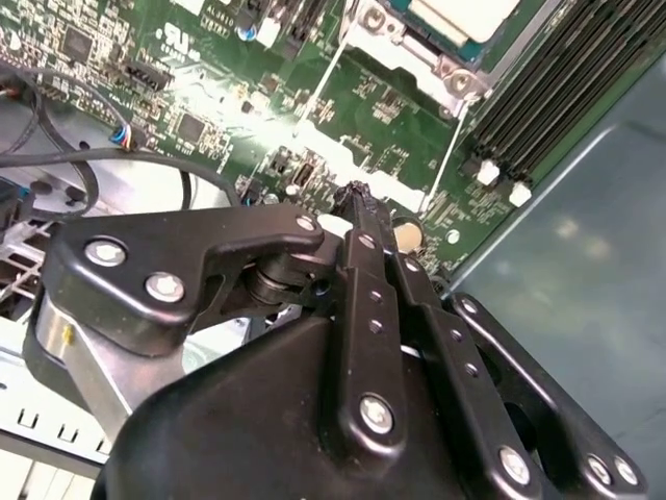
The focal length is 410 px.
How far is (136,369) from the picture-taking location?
69 mm

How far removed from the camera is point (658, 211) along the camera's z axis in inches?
5.83

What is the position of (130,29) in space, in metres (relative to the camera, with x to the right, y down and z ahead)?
(-0.089, -0.096, 0.181)

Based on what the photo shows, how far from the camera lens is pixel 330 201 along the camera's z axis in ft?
0.727

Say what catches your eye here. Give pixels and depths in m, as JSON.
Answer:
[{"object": "cpu", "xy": [458, 16], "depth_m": 0.167}]

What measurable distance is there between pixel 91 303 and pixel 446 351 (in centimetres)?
7.1

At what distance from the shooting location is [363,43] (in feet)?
0.572

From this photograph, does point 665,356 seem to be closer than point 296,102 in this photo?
Yes

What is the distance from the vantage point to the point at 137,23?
18.0 cm

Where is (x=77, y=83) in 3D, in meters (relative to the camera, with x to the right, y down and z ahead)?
(-0.120, -0.077, 0.193)

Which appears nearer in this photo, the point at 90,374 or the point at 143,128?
the point at 90,374

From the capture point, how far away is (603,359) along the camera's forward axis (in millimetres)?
140

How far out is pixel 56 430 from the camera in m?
0.197

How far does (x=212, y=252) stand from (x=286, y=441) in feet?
0.141

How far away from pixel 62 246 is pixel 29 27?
0.174 m

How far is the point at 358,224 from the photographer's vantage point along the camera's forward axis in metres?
0.145

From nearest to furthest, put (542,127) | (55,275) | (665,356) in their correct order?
(55,275) → (665,356) → (542,127)

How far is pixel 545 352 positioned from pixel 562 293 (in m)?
0.026
